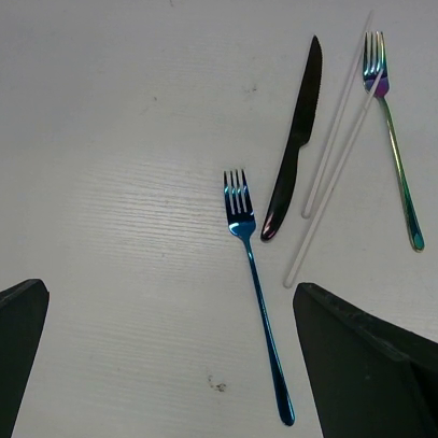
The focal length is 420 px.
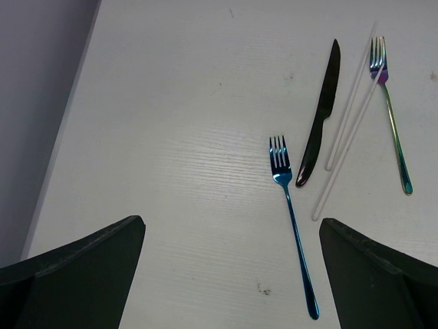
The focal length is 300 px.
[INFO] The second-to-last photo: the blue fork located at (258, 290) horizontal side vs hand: Right.
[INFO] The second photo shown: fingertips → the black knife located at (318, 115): 27.7 cm.
